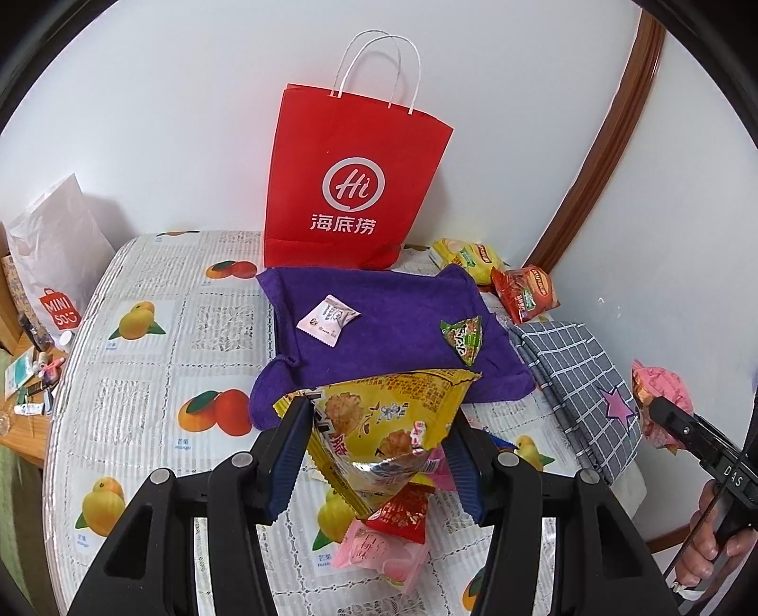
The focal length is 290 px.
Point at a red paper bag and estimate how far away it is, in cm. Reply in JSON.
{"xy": [354, 163], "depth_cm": 33.3}
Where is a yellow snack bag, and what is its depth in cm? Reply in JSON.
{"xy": [377, 429], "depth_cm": 9.7}
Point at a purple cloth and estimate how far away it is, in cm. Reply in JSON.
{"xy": [396, 334], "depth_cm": 40.6}
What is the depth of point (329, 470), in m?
0.117
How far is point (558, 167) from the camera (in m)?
0.516
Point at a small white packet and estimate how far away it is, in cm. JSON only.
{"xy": [325, 321], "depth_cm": 36.5}
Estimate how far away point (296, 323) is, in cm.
37.0
